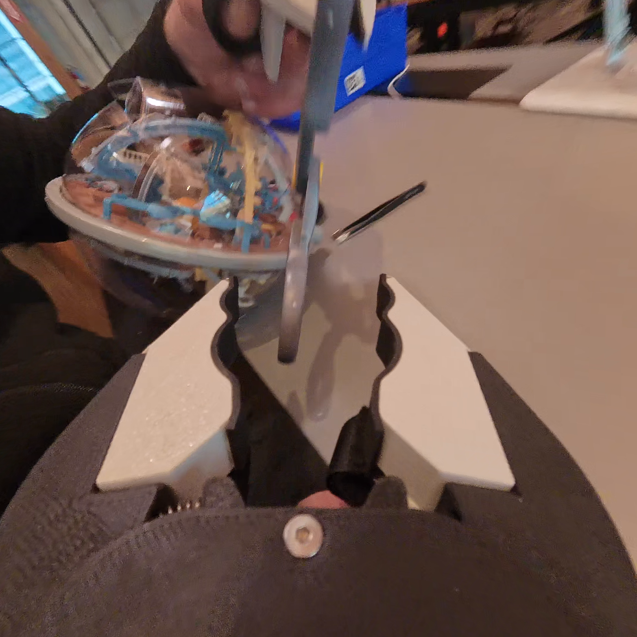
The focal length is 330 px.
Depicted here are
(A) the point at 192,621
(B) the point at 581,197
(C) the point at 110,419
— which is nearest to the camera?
(A) the point at 192,621

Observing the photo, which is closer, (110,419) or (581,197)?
(110,419)

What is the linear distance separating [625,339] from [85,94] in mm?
504

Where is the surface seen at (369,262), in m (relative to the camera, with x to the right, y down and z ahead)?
(0.049, -0.056, 0.325)

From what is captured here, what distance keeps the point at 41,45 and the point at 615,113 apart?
5.64m

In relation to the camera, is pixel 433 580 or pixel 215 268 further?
pixel 215 268

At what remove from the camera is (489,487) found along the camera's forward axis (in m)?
0.06

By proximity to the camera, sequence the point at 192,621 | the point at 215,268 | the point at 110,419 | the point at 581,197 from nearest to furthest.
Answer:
the point at 192,621
the point at 110,419
the point at 215,268
the point at 581,197

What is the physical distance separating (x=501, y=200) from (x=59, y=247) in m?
0.84

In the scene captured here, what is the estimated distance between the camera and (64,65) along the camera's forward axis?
380.8cm

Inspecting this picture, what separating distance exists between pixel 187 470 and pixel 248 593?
0.084 ft

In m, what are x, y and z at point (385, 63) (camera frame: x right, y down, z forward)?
(0.131, -0.512, 0.645)

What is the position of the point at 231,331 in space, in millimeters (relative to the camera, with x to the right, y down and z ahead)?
(-28, 4, 102)

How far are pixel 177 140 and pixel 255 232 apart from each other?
7.9 centimetres

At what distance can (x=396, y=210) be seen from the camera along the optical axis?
0.37 m

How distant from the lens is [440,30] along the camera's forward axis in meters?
2.26

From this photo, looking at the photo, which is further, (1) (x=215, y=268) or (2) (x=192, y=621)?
(1) (x=215, y=268)

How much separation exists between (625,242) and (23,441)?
0.41 meters

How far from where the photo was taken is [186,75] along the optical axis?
25.7 centimetres

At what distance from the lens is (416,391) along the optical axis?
0.08 meters

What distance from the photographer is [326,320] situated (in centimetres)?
29.4

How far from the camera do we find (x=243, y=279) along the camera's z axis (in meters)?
0.23

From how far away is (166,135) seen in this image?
0.682ft
